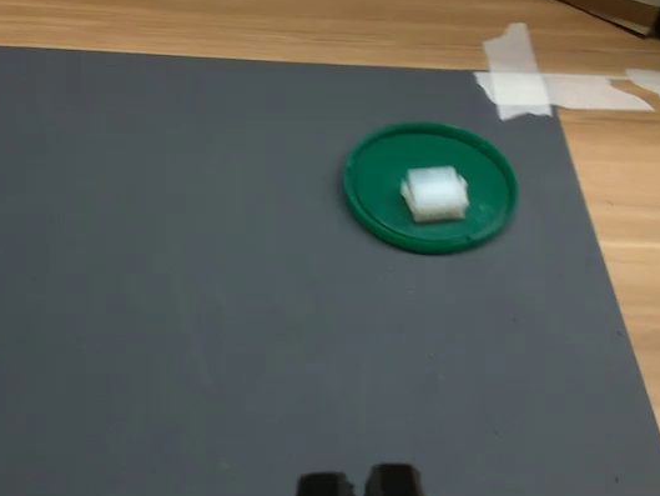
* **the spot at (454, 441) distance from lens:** 29.6 centimeters
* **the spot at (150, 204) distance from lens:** 37.1 centimeters
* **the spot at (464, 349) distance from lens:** 32.5 centimeters
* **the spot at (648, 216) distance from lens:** 38.7 centimeters
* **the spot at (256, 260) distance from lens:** 35.1 centimeters
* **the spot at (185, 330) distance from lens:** 32.2 centimeters
